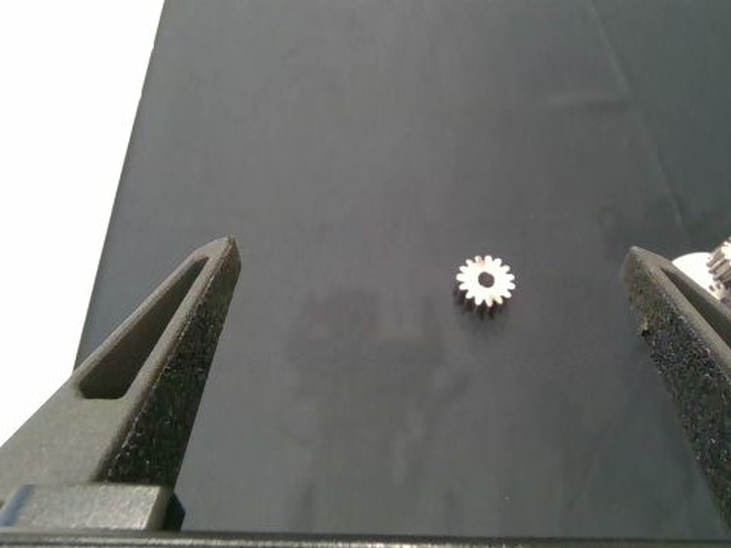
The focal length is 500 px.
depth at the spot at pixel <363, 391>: 16.5 inches
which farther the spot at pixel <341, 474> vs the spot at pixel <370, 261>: the spot at pixel <370, 261>
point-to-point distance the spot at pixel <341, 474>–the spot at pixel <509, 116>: 16.9 inches
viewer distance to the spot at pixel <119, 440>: 2.8 inches
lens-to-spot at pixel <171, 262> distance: 18.8 inches
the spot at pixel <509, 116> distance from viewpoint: 22.4 inches
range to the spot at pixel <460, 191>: 20.3 inches
